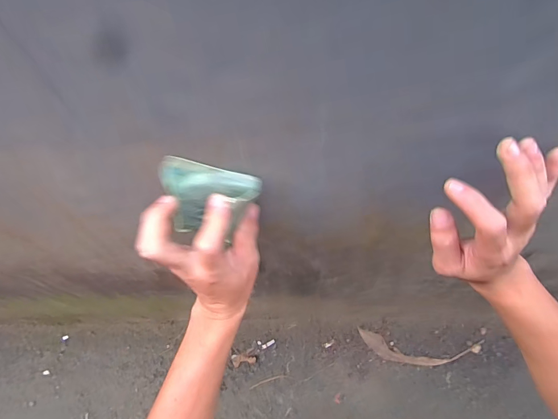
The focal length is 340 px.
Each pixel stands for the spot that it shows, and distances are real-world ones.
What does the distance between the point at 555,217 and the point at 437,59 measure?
303 millimetres

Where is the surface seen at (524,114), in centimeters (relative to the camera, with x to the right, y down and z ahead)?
(35.3, -13.6, 46.5)

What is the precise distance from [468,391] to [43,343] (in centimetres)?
109.1

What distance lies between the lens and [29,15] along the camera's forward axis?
0.316m

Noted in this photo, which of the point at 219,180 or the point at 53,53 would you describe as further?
the point at 53,53

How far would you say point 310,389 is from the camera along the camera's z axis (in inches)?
32.29

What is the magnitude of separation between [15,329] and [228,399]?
1.978ft

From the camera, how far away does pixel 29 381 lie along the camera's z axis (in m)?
0.911

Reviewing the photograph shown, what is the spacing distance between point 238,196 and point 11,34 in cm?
23.0

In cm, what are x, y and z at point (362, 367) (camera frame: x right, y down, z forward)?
(21.3, 40.1, 85.6)

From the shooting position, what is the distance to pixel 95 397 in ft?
2.916

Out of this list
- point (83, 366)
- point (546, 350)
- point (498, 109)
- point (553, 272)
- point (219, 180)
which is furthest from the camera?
point (83, 366)

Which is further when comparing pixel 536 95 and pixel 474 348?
pixel 474 348

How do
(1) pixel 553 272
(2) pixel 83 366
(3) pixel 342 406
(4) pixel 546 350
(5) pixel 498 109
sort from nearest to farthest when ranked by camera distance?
(4) pixel 546 350
(5) pixel 498 109
(1) pixel 553 272
(3) pixel 342 406
(2) pixel 83 366

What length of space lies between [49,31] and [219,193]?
0.220m

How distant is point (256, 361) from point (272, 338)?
0.067 m

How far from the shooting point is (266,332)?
90.8cm

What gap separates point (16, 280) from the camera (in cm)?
61.9

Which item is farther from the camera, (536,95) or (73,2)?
(536,95)

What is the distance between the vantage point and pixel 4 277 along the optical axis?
60.1 centimetres

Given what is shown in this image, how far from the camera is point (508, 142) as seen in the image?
0.731ft

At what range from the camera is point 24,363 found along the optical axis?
0.932 m

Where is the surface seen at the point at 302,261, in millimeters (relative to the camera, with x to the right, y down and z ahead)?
(35, 75, 498)
